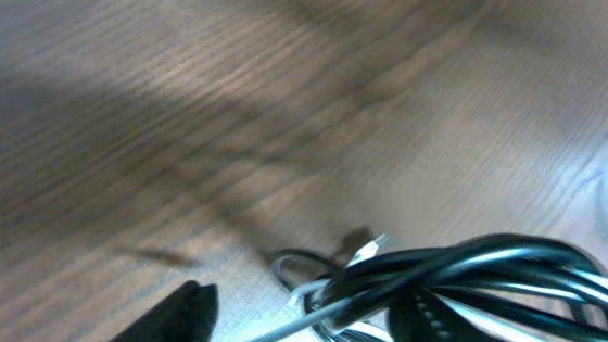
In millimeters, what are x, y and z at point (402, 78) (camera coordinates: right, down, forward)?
(77, -73, 279)

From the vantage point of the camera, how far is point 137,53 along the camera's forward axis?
21.8 centimetres

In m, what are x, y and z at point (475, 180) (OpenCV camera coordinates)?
(0.136, 0.008, 0.280)

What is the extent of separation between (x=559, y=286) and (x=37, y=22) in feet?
0.919

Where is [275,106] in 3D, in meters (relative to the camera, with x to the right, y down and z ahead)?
(-0.019, -0.043, 0.240)

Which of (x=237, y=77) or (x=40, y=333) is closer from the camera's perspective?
(x=40, y=333)

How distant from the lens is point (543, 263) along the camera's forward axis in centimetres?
10.7

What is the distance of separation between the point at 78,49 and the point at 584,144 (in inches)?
16.55

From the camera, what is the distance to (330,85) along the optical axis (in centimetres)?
25.7

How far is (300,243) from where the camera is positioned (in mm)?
224

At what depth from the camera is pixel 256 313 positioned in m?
0.207

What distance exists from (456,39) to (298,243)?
0.227 metres

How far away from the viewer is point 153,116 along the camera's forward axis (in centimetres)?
21.3

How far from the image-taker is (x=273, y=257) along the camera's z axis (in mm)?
217

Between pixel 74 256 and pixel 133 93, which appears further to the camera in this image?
pixel 133 93

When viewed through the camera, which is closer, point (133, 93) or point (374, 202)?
point (133, 93)

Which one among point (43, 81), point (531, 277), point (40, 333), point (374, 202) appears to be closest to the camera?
point (531, 277)

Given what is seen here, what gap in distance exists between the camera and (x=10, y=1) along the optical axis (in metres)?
0.202

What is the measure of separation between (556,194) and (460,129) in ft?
0.359

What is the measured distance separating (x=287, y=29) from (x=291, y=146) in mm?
87

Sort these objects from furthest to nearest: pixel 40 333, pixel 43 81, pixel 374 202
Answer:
pixel 374 202
pixel 43 81
pixel 40 333

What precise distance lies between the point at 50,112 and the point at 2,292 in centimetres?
9.6

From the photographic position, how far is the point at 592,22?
14.85 inches
